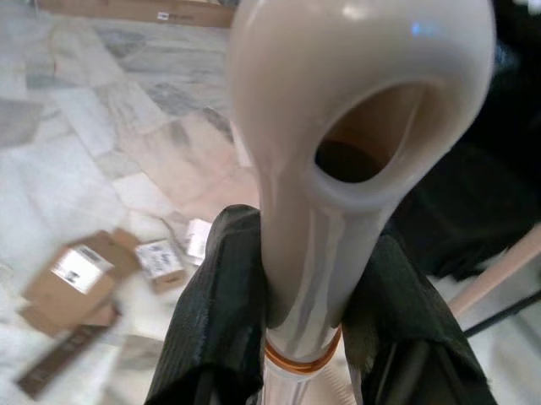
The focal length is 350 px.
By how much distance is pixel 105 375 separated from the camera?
2.258ft

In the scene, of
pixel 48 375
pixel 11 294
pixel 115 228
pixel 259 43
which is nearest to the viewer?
pixel 259 43

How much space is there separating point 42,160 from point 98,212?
0.241 metres

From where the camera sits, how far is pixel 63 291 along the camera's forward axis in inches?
29.03

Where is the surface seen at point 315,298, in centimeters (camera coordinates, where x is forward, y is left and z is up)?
(6.9, -0.8, -1.9)

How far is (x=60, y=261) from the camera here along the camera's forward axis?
0.771 metres

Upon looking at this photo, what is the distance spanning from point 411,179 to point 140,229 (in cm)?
94.3

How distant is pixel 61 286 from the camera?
0.741 meters

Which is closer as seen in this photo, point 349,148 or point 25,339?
point 349,148

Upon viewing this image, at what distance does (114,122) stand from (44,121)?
19.9cm

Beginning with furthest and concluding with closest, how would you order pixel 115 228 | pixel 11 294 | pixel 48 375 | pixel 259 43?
pixel 115 228 > pixel 11 294 > pixel 48 375 > pixel 259 43

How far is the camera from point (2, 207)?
858 millimetres

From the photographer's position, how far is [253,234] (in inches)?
2.94

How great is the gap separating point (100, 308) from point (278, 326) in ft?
2.577

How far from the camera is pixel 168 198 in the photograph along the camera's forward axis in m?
1.008

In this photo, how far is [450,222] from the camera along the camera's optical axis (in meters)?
0.908

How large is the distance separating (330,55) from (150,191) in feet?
3.367

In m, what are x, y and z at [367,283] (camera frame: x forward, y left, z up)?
(0.070, -0.019, -0.017)

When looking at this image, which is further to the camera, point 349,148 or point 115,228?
point 115,228

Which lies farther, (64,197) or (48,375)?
(64,197)

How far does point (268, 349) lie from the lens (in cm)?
9.0

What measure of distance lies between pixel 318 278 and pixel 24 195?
1057 millimetres

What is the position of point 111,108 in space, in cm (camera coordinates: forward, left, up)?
(119.5, 56.7, 32.1)
